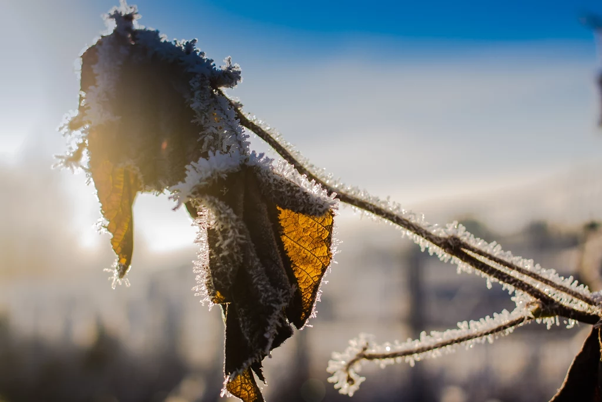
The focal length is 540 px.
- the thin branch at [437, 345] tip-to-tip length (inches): 1.8
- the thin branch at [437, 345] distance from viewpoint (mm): 127
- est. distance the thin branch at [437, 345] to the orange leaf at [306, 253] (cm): 4.2
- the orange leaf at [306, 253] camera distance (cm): 11.0
